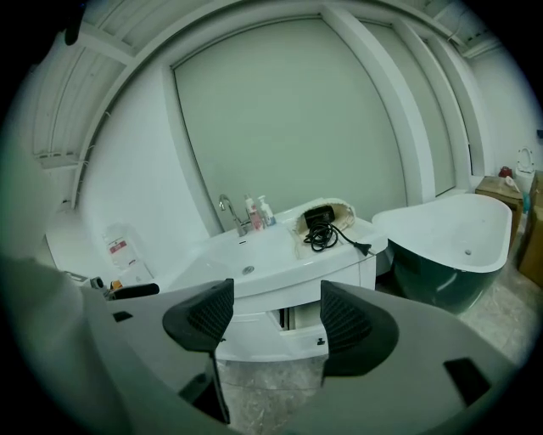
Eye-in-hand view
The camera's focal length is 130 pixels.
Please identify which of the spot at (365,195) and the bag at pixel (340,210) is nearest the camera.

The bag at pixel (340,210) is closer.

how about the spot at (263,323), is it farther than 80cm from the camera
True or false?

false

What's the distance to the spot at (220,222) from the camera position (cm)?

Roughly 95.4cm from the viewpoint.

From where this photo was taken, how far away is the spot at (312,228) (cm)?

I'd estimate 39.3cm.

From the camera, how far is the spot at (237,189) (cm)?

I'd estimate 88.0cm.

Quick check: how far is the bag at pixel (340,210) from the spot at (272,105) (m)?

The distance is about 0.831m.

